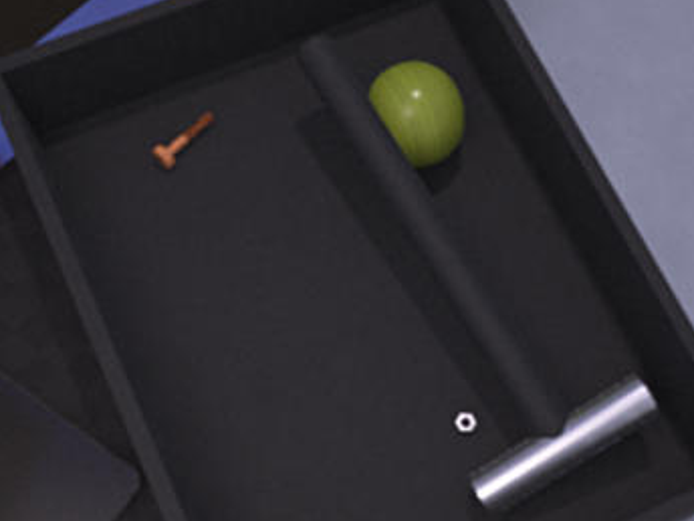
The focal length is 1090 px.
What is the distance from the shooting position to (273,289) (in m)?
0.680

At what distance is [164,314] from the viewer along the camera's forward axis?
67.5 centimetres

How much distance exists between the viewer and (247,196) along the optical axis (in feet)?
2.315

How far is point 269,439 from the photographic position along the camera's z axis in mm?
643

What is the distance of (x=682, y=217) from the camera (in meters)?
0.698

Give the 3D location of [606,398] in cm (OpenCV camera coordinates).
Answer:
(14.5, 7.7, 59.8)

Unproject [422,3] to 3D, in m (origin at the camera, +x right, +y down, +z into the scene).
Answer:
(0.052, -0.173, 0.761)

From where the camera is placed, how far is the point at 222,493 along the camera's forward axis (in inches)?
24.81

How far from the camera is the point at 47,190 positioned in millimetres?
628

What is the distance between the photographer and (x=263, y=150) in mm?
718

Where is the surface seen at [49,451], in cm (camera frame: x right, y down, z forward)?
(-17.0, 11.0, 63.6)

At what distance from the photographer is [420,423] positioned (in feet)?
2.114
